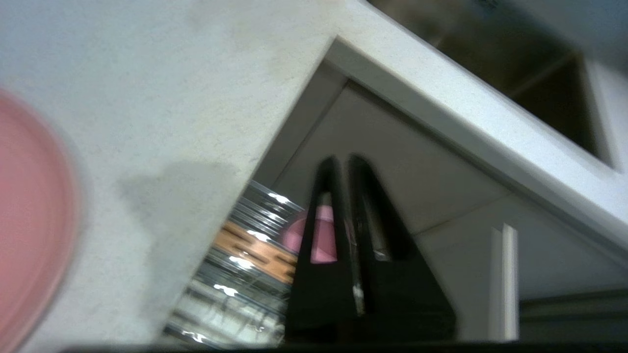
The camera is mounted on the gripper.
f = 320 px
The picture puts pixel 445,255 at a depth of 71.3cm.
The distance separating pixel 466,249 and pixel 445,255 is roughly 6.2cm.
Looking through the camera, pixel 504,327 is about 40.6cm away.
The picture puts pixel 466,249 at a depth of 66.2cm.
